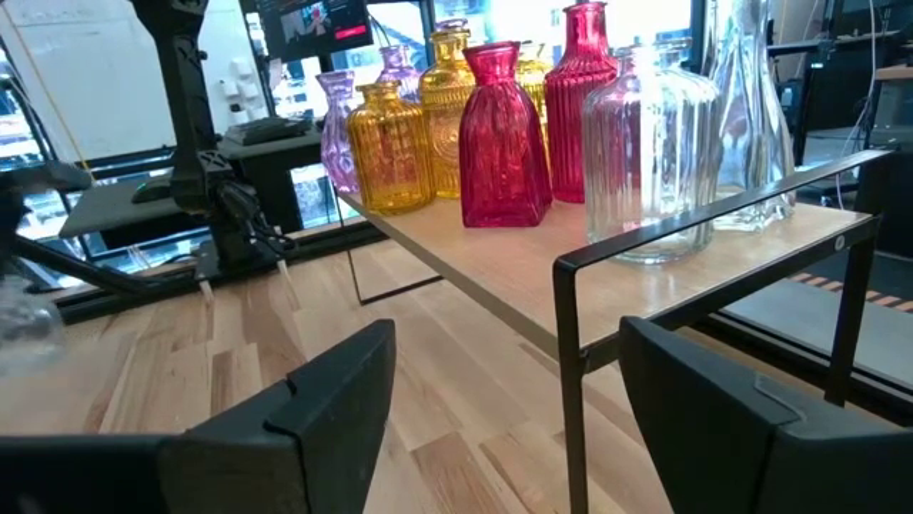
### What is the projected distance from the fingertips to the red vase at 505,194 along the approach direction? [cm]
approximately 19.4cm

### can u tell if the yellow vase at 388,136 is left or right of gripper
left

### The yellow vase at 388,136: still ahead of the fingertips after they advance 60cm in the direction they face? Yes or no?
no

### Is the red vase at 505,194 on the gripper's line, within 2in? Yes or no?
yes

